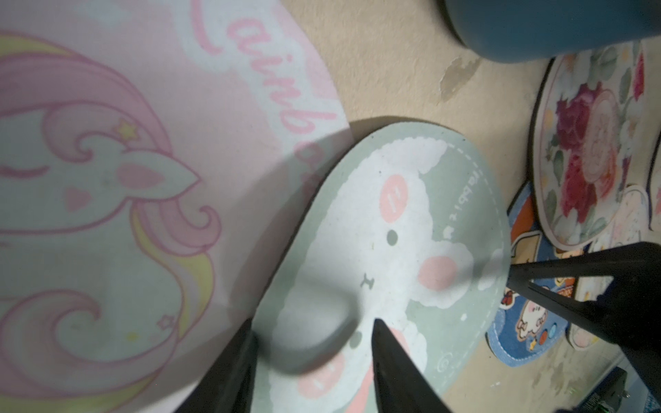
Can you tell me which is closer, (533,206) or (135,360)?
(135,360)

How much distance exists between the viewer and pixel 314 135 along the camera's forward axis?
8.7cm

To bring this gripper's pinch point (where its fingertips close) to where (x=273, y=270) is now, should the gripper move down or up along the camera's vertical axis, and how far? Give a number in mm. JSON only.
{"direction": "up", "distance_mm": 25}

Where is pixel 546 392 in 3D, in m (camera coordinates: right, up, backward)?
(0.228, -0.182, -0.235)

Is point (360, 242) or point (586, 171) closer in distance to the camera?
point (360, 242)

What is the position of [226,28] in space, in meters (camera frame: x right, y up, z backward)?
(-0.029, 0.049, -0.070)

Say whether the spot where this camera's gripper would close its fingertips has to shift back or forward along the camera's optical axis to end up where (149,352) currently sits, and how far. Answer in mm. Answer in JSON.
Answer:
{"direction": "back", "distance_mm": 17}

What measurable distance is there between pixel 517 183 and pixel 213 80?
17.9 centimetres

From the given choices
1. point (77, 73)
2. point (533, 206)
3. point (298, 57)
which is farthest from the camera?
point (533, 206)

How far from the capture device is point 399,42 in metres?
0.10

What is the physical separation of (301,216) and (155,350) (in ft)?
0.21

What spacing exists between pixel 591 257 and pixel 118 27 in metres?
0.25

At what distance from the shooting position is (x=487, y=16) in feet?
0.29

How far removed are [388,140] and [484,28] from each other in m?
0.06

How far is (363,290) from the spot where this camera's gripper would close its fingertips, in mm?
25

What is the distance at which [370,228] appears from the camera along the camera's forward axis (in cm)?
10.3

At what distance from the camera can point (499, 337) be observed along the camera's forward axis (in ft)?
0.57

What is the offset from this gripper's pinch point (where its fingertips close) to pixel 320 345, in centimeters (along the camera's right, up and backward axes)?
(-0.1, -0.9, -0.7)

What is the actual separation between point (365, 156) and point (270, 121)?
39 mm

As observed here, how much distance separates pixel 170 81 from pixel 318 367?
11.7cm

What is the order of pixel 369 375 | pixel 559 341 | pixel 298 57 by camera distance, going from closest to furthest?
pixel 298 57
pixel 369 375
pixel 559 341

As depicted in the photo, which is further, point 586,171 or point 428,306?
point 586,171

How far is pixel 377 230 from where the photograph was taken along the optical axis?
105mm

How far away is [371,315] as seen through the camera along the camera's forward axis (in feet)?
0.37

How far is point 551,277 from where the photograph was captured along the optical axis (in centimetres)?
15.5

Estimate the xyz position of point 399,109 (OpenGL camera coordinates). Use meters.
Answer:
(0.034, 0.038, -0.102)

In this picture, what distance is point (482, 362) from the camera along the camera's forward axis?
0.564 feet
